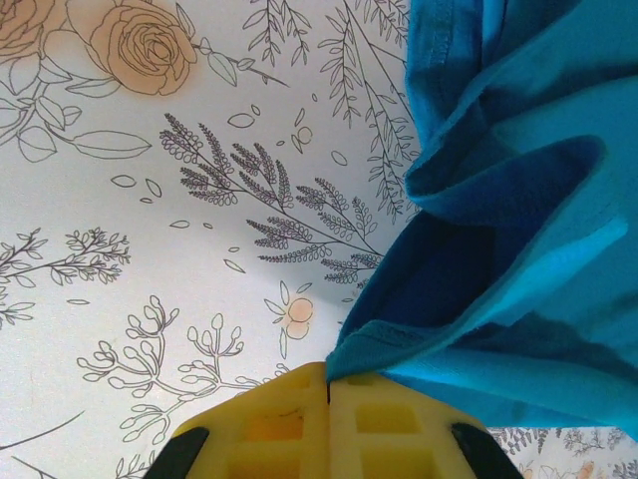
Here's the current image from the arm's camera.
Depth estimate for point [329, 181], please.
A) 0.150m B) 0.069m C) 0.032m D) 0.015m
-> A)
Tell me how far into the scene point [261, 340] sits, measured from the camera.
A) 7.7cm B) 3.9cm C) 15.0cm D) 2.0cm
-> C)
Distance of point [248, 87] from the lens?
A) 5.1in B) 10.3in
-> A)
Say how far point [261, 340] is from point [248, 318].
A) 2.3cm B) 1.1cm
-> B)
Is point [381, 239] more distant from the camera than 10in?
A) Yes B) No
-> B)
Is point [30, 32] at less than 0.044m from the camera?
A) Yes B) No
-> B)
